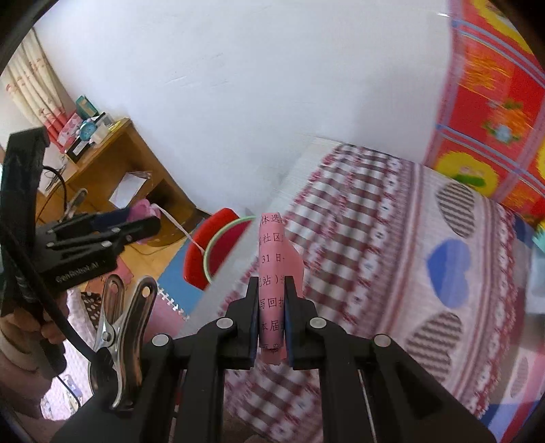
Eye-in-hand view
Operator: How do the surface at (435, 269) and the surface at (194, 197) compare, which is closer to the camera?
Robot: The surface at (435, 269)
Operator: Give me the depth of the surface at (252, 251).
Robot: 9.8 inches
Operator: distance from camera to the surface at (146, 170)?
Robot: 38.1 inches
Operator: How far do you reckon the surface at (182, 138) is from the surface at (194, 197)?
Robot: 19.8 inches
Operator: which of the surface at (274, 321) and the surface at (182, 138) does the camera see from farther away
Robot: The surface at (182, 138)
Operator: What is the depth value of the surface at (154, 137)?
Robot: 26.9 inches
